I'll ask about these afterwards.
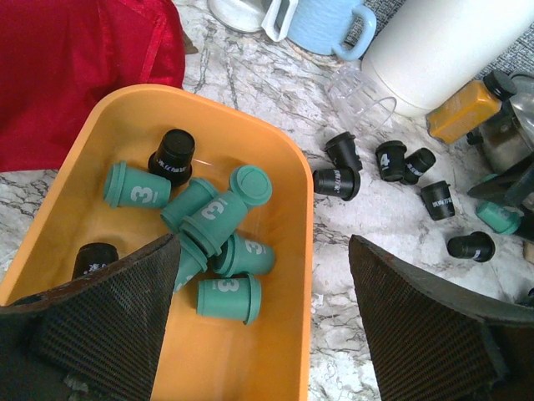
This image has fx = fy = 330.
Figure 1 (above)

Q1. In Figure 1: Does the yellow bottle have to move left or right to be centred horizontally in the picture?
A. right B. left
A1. B.

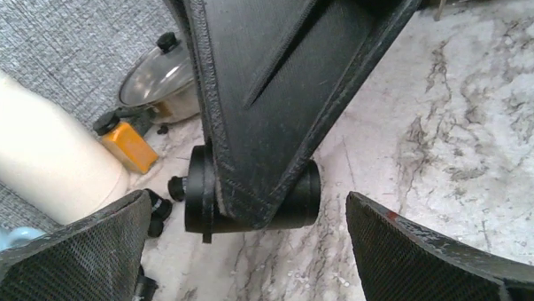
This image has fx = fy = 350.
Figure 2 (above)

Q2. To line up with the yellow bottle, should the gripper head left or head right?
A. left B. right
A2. A.

